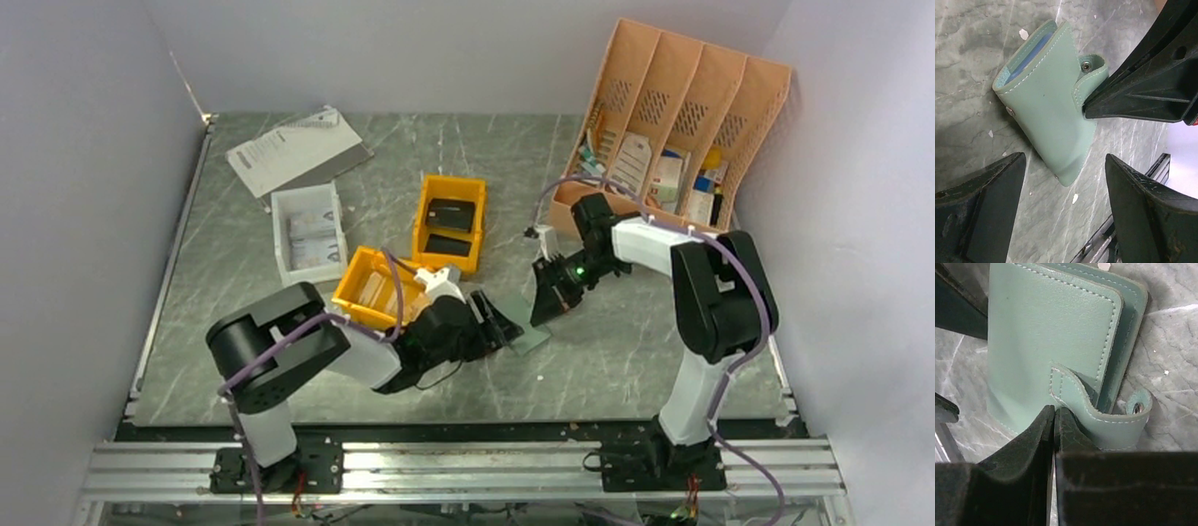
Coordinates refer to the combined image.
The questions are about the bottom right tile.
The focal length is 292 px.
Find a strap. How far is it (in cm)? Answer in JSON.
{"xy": [1111, 416], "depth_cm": 12.4}
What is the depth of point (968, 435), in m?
0.257
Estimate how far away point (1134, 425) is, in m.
0.129
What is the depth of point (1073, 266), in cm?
13.1
